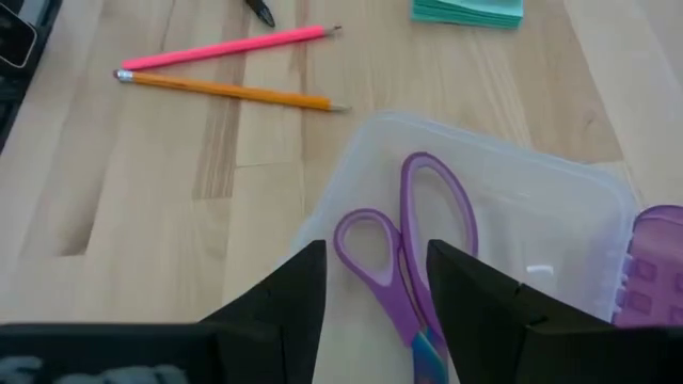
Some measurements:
**If the gripper traveled in a straight line from the camera to each object, which trip would be longer, the scissors at pixel 413,318 or the black pen at pixel 267,17?
A: the black pen
B: the scissors**
A

**Measuring the black pen at pixel 267,17's sideways offset from the gripper along the camera's left-to-right axis, is it negative or positive?
A: negative
B: positive**
A

**Sweeping upward from the bottom border of the picture, would the scissors at pixel 413,318 be reached before the black pen at pixel 267,17?
A: yes
B: no**
A

**Seen from the wrist camera, if a straight sideways move brings the gripper against the black pen at pixel 267,17, which side of the black pen at pixel 267,17, right or left, gets touched?
A: right
B: left**
A

